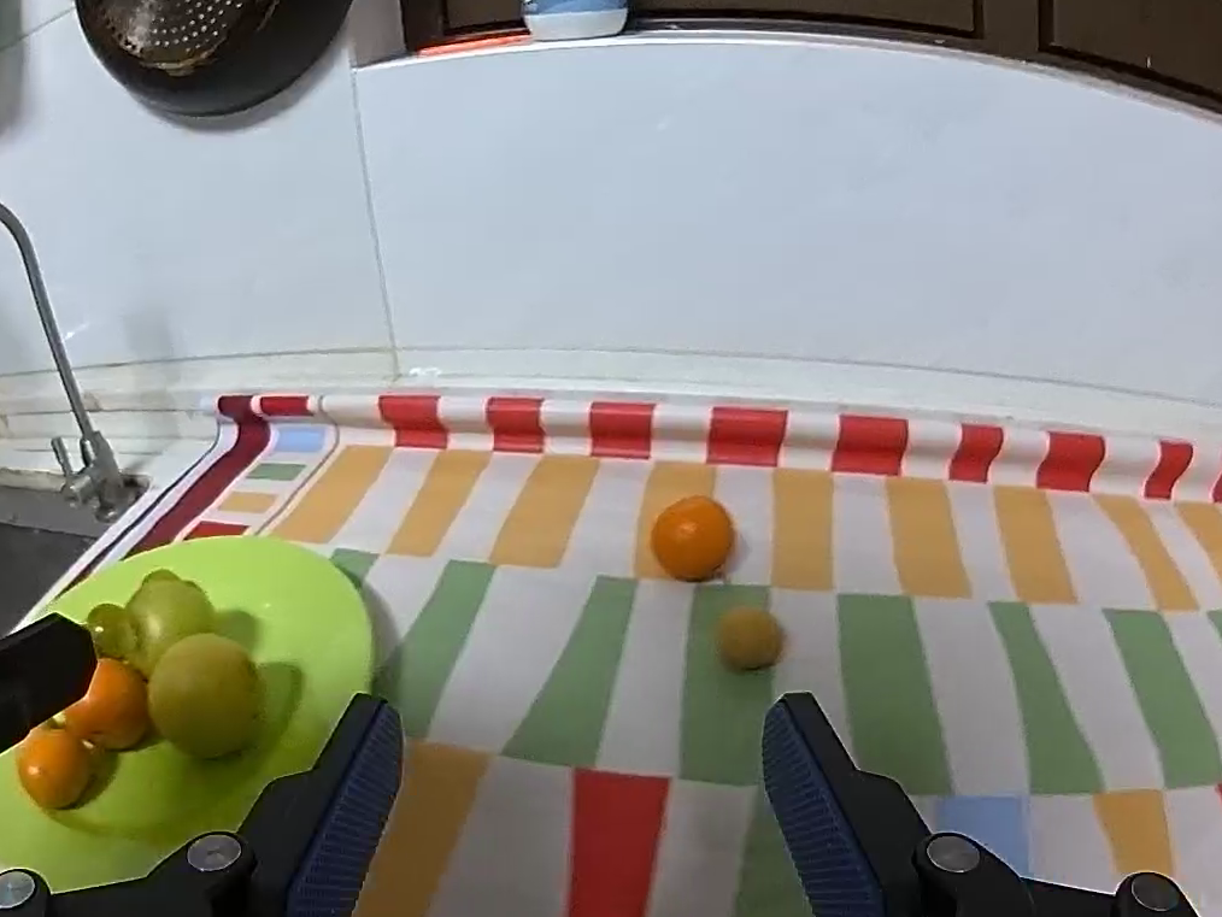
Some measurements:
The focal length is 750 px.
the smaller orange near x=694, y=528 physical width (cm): 4.0
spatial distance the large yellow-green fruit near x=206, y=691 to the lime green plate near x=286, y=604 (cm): 9.1
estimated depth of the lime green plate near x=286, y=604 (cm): 34.1
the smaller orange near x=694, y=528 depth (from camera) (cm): 34.1
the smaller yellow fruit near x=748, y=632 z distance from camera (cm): 30.0
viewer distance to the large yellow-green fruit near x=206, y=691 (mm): 253
